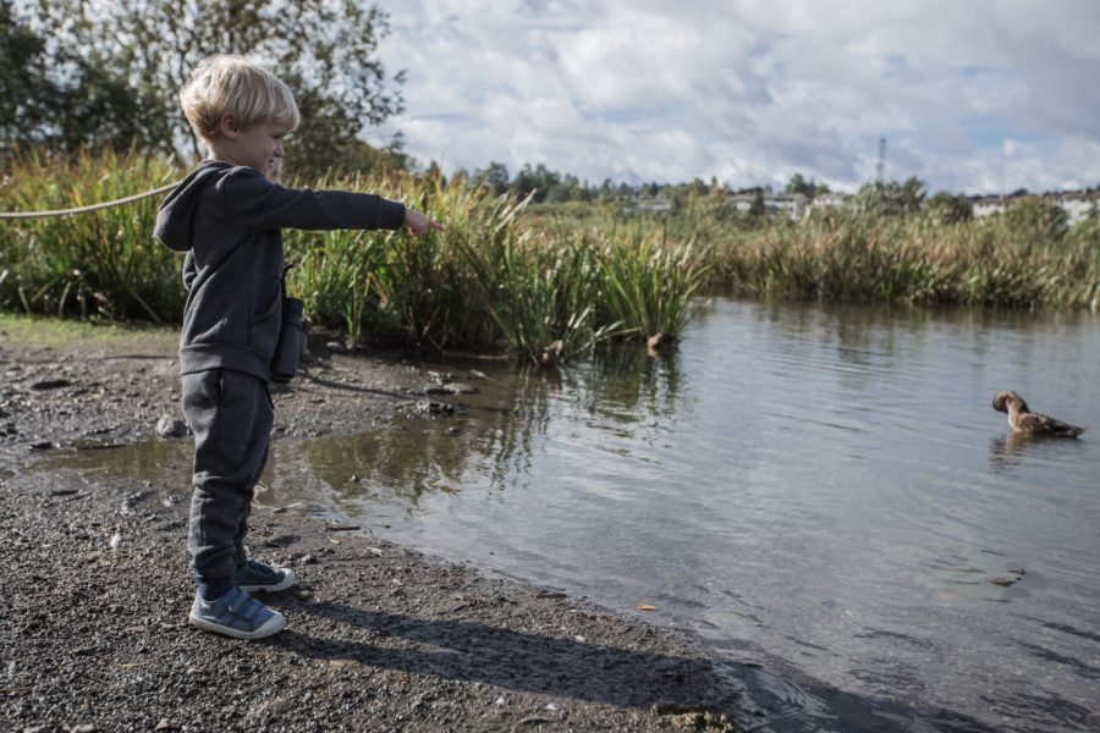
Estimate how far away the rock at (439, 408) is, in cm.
679.7
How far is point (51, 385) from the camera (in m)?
6.465
